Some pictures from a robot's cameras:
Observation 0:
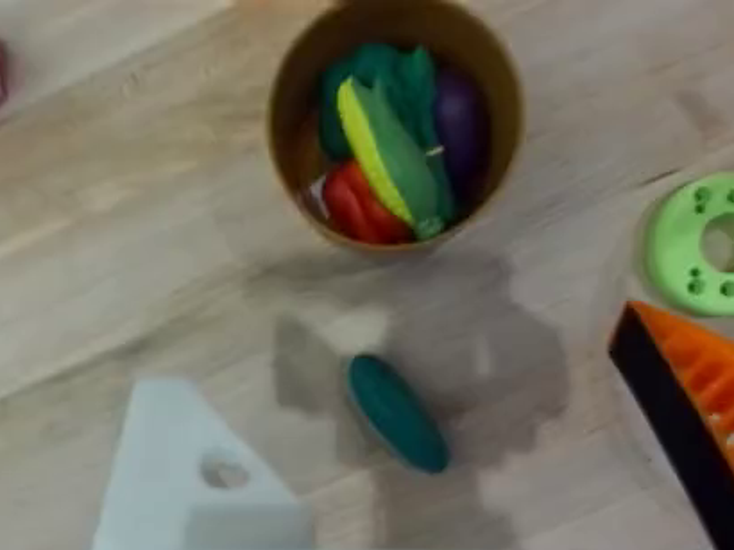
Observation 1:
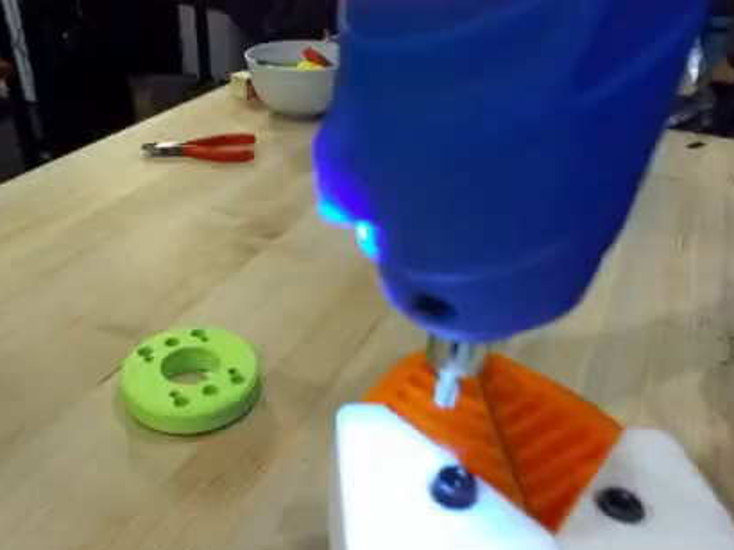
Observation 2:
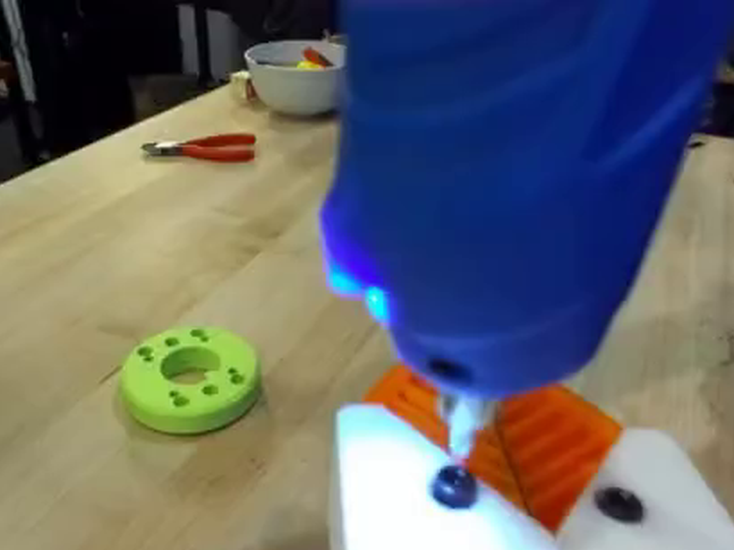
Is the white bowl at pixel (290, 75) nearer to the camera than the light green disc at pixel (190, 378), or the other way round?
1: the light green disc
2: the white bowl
1

